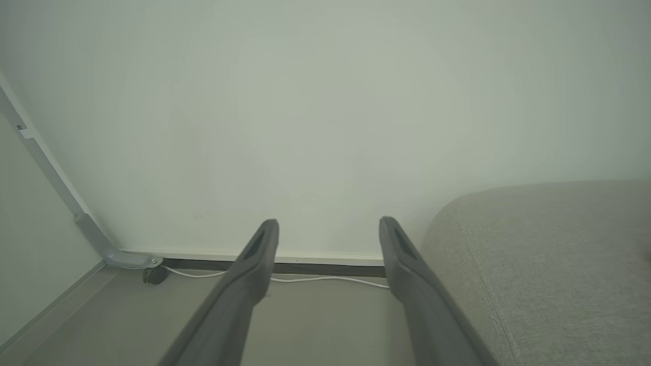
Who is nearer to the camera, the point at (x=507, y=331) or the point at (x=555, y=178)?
point at (x=507, y=331)
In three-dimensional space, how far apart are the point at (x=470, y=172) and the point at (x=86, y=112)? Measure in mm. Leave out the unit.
902
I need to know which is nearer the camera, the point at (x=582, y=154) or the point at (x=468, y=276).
point at (x=468, y=276)
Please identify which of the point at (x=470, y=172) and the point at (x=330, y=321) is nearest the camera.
point at (x=470, y=172)
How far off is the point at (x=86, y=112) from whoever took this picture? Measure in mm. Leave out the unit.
593
